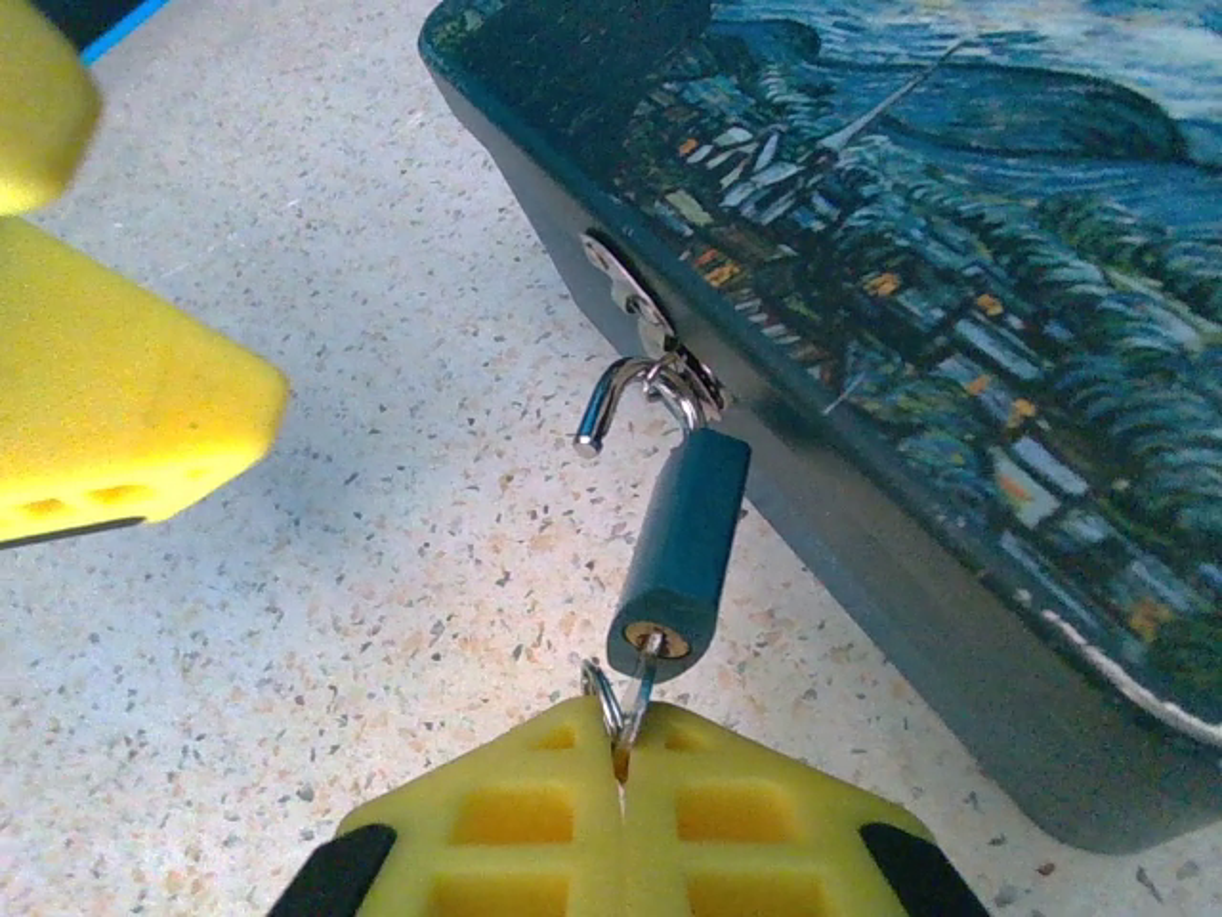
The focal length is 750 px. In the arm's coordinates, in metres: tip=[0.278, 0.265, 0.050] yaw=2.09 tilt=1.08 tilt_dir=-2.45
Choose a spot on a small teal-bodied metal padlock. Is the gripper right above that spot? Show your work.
Small teal-bodied metal padlock: at (682, 541)
Where the gripper would land: (702, 803)
Error right in the picture ~ 0.013 m (as if seen from straight overhead; perspective puts the point's pixel left of the landing spot)
Error up in the picture ~ 0.017 m
Picture right, in the arm's axes = (cos(yaw), sin(yaw)) = (cos(2.09), sin(2.09)) = (-0.496, 0.868)
Picture up, in the arm's axes = (-sin(yaw), cos(yaw)) = (-0.868, -0.496)
Move = error right * picture right + error up * picture up = 0.013 * (-0.496, 0.868) + 0.017 * (-0.868, -0.496) = (-0.021, 0.003) m
New position = tip + move = (0.278, 0.265) + (-0.021, 0.003) = (0.257, 0.268) m
Length of the move = sqrt((-0.021)**2 + 0.003**2) = 0.021 m
Lined up (within 0.02 m)? 0.021 >= 0.02, so no
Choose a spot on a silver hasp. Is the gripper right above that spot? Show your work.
Silver hasp: at (640, 316)
Where the gripper would land: (702, 803)
Error right in the picture ~ 0.009 m (as if seen from straight overhead; perspective puts the point's pixel left of the landing spot)
Error up in the picture ~ 0.055 m
Picture right, in the arm's axes = (cos(yaw), sin(yaw)) = (cos(2.09), sin(2.09)) = (-0.496, 0.868)
Picture up, in the arm's axes = (-sin(yaw), cos(yaw)) = (-0.868, -0.496)
Move = error right * picture right + error up * picture up = 0.009 * (-0.496, 0.868) + 0.055 * (-0.868, -0.496) = (-0.052, -0.019) m
New position = tip + move = (0.278, 0.265) + (-0.052, -0.019) = (0.226, 0.246) m
Length of the move = sqrt((-0.052)**2 + (-0.019)**2) = 0.055 m
Lined up (within 0.02 m)? 0.055 >= 0.02, so no
